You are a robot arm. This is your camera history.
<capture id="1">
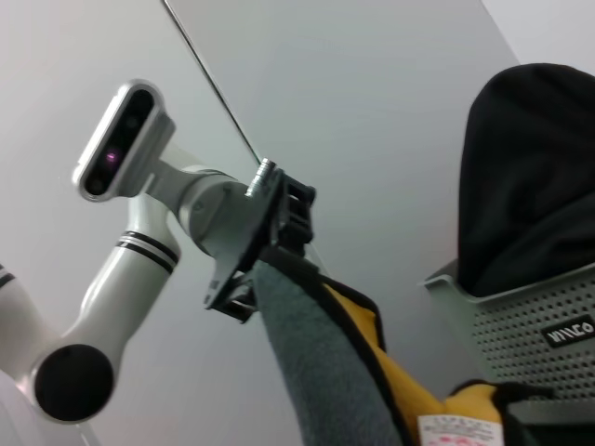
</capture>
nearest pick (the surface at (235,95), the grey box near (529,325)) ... the grey box near (529,325)
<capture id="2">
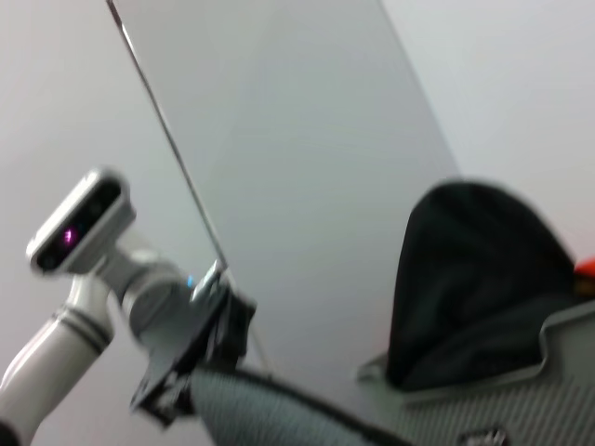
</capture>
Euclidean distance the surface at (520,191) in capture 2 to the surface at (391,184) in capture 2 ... 7.3 inches
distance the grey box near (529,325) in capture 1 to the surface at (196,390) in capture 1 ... 16.8 inches
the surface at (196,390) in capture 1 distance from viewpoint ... 29.2 inches
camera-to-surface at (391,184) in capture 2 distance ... 33.4 inches
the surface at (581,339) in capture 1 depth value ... 19.8 inches
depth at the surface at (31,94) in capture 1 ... 30.3 inches
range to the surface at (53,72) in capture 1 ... 30.3 inches
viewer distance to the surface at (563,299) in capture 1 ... 19.6 inches
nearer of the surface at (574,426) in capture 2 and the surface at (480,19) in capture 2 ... the surface at (574,426) in capture 2
